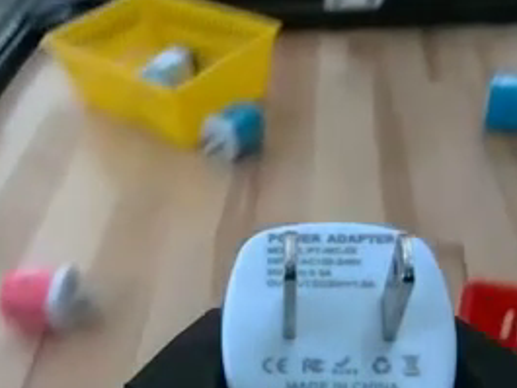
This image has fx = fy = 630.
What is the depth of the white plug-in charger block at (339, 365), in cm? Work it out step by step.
Real size ≈ 3.0 cm
Endpoints: (223, 365), (455, 365)
Apparent size = 455 - 223 = 232 px
Depth = focal length · real size / apparent size = 630 · 3.0 / 232 = 8.1 cm
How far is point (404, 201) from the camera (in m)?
0.402
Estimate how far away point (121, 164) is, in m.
0.453
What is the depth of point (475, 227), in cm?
37.9
